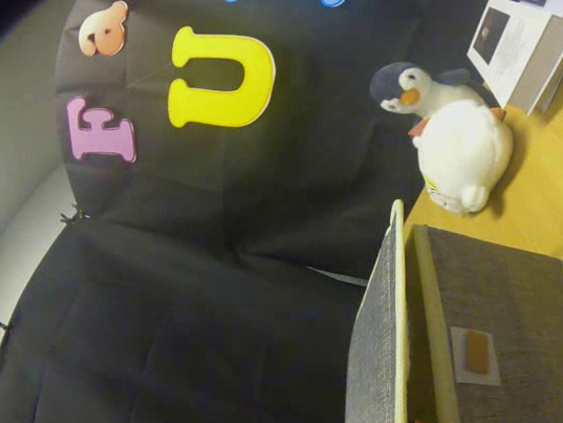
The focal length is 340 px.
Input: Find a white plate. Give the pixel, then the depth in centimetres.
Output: The camera can't see the white plate from here.
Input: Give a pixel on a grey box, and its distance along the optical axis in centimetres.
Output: [538, 373], 14.1 centimeters
